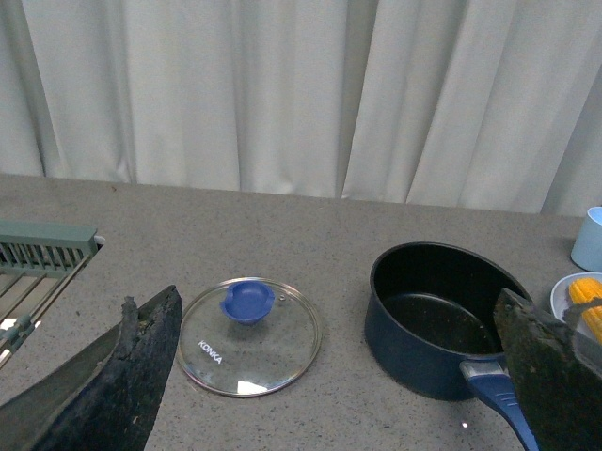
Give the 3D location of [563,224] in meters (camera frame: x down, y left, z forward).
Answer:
(-0.014, -0.498, 0.703)

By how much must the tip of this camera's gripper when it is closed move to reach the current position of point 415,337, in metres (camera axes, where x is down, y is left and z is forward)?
(0.078, -0.094, 0.239)

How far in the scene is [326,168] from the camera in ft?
2.274

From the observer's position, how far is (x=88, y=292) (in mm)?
489

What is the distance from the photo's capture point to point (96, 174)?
734 mm

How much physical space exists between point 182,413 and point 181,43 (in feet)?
1.740

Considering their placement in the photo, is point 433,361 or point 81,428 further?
point 433,361

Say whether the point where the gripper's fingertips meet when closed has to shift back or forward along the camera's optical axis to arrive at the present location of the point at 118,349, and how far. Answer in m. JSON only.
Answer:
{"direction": "back", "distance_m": 0.030}

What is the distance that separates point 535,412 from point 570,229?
0.754 meters

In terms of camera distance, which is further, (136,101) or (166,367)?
(136,101)

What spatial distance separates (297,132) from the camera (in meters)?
0.660

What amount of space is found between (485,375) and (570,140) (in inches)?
21.85

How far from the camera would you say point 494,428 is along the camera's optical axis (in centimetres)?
36.2

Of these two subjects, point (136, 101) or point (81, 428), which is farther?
point (136, 101)

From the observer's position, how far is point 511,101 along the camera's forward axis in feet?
2.026

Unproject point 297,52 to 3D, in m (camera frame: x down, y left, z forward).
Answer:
(-0.281, 0.004, 0.585)

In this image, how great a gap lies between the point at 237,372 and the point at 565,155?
692 millimetres

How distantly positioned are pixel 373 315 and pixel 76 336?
0.338m

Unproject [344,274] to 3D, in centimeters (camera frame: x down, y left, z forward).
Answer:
(6.3, -6.4, 54.3)

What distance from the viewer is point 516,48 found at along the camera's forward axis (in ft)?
1.894

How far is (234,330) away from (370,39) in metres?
0.476

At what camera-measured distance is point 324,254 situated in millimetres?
582

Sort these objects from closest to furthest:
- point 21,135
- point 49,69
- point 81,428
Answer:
point 81,428, point 49,69, point 21,135

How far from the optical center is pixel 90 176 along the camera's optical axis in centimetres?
73.8

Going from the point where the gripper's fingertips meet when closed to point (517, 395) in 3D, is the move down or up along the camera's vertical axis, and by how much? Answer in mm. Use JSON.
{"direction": "down", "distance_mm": 21}

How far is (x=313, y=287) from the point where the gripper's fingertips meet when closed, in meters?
0.417

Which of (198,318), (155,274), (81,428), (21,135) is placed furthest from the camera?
(21,135)
